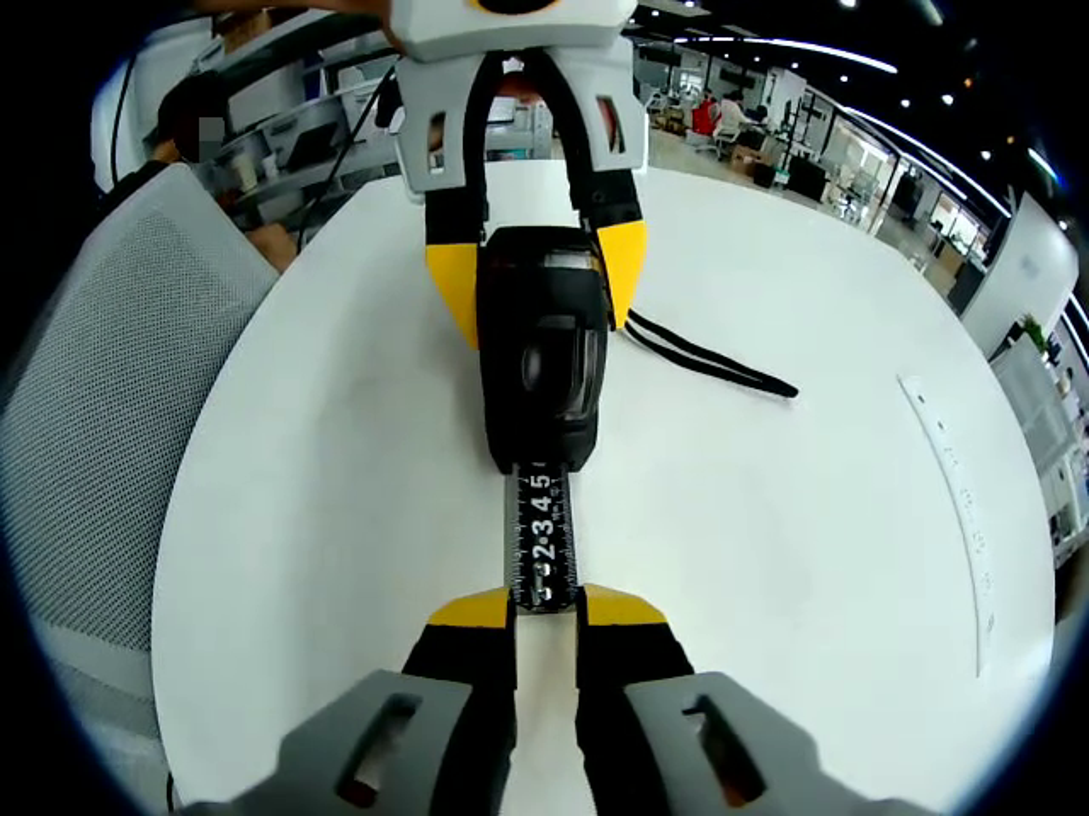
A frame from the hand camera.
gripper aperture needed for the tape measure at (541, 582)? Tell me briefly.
Around 2 cm across.
